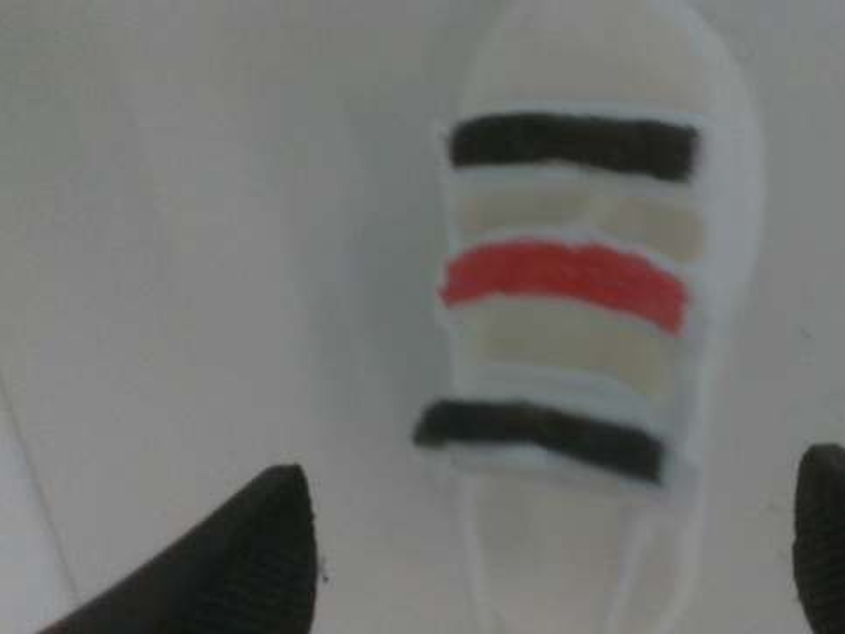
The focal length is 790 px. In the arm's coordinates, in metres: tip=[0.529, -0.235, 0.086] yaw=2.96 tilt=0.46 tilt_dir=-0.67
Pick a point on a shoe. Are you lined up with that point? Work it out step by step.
Shoe: at (569, 317)
Where the gripper would land: (577, 501)
Gap right in the image ≈ -0.002 m
Gap up in the image ≈ 0.028 m
Image right, in the arm's axes = (cos(yaw), sin(yaw)) = (cos(2.96), sin(2.96)) = (-0.984, 0.181)
Image up, in the arm's axes = (-sin(yaw), cos(yaw)) = (-0.181, -0.984)
Move = gap right · image right + gap up · image up = -0.002 · (-0.984, 0.181) + 0.028 · (-0.181, -0.984) = (-0.003, -0.028) m
Target = tip + move = (0.529, -0.235) + (-0.003, -0.028) = (0.526, -0.263) m
Distance to move = √((-0.003)² + (-0.028)²) = 0.028 m
Lined up (within 0.02 m)? 0.028 ≥ 0.02, so no
